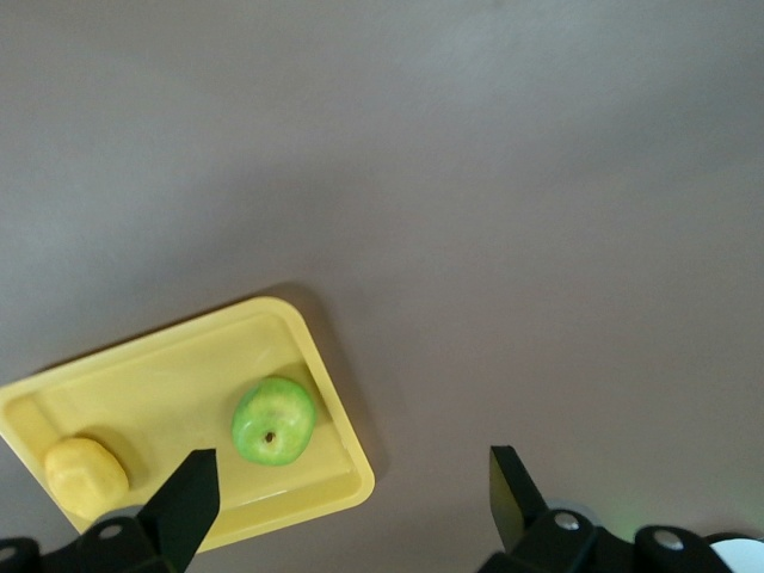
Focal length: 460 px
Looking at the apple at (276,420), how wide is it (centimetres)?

7.4 centimetres

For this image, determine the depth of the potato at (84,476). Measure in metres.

0.456 metres

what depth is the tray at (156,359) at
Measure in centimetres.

45.9 centimetres

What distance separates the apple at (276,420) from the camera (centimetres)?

42.1 centimetres

